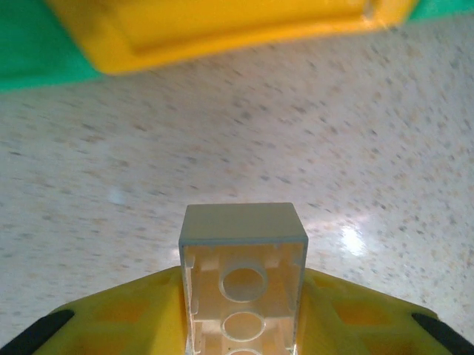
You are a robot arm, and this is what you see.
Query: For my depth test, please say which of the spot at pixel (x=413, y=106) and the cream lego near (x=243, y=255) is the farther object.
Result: the spot at pixel (x=413, y=106)
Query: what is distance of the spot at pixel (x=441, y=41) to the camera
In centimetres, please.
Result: about 14 cm
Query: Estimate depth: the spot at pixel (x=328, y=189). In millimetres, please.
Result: about 164 mm
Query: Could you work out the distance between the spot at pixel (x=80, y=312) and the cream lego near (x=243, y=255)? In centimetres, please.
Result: about 4 cm
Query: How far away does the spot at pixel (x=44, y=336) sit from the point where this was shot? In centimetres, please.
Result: about 5 cm
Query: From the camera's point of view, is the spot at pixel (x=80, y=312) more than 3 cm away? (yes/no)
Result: yes
